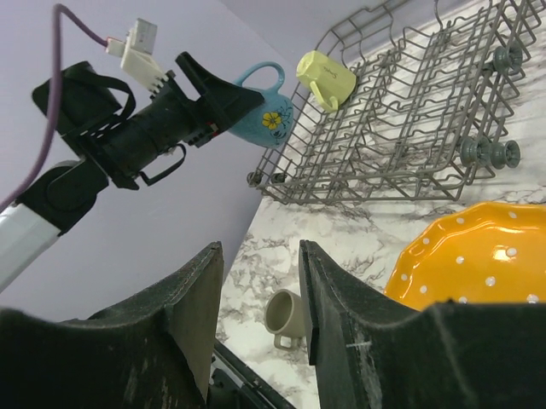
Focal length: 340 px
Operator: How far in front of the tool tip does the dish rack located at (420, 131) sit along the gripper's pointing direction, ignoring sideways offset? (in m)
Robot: 0.330
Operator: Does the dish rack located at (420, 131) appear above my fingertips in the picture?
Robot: yes
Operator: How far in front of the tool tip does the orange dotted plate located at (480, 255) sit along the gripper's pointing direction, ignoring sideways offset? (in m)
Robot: 0.086
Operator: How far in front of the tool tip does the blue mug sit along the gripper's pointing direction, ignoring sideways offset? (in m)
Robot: 0.307
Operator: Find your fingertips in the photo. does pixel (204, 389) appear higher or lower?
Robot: lower
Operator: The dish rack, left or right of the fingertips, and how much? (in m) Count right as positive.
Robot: 0.227
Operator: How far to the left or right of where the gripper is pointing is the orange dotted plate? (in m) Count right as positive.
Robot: 0.202
